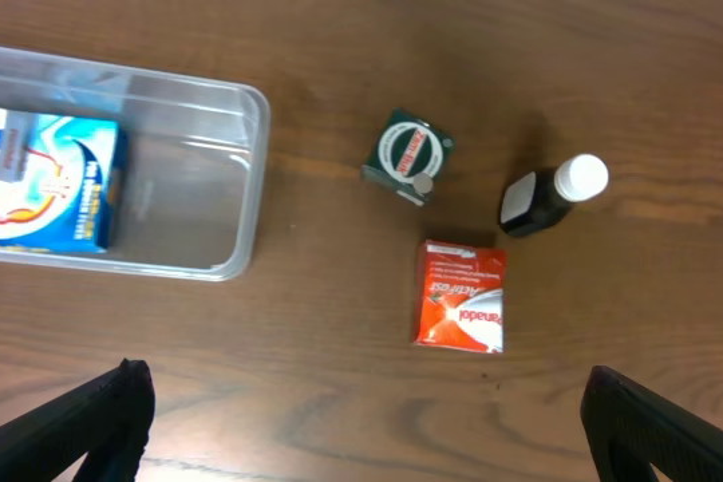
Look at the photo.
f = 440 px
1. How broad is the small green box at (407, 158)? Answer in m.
0.060 meters
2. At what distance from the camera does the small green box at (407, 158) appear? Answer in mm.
374 millimeters
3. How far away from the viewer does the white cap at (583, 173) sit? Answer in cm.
29.8 centimeters
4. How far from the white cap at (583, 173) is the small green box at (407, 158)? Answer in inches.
5.5 inches
